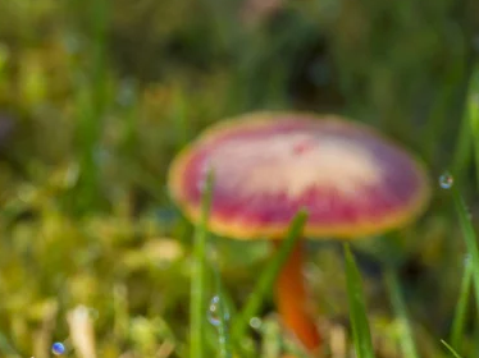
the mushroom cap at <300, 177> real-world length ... 36 mm
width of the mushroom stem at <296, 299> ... 4 mm
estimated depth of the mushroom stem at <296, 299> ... 187 mm
